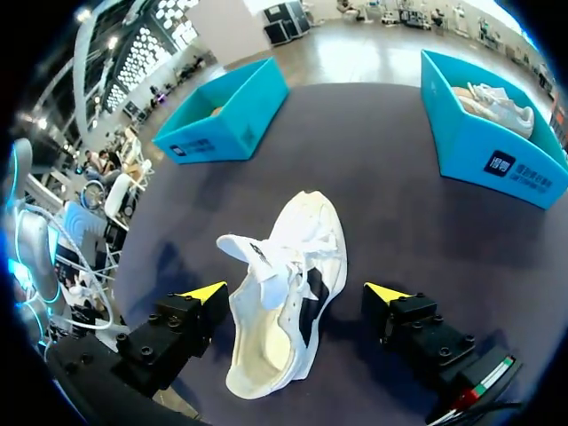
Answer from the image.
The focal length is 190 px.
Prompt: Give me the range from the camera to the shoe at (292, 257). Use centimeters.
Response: 19.0 cm.

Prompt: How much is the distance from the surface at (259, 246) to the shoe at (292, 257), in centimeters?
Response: 5.4 cm.

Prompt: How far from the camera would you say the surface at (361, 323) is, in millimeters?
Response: 218 mm.

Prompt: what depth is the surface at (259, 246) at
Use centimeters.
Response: 14.6 cm.

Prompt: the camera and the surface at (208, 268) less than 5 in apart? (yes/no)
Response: No.

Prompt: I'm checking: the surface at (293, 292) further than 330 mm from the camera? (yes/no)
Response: No.

